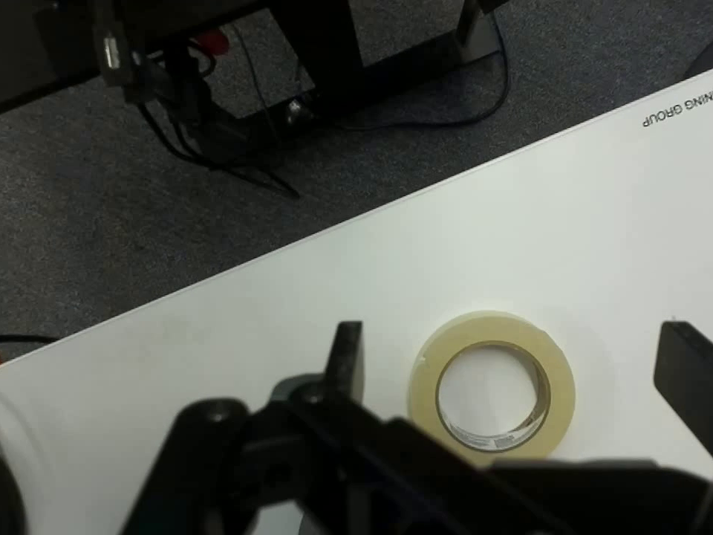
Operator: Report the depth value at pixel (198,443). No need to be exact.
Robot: ~102 mm
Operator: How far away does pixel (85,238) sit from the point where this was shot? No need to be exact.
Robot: ~1257 mm
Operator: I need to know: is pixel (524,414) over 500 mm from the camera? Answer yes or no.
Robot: no
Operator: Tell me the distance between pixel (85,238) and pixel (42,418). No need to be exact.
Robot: ~904 mm
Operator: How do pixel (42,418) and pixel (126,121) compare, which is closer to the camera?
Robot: pixel (42,418)
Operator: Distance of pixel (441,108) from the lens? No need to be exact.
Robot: ~1129 mm
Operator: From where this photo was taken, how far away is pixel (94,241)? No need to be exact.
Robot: ~1256 mm
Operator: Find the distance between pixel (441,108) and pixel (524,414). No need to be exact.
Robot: ~853 mm
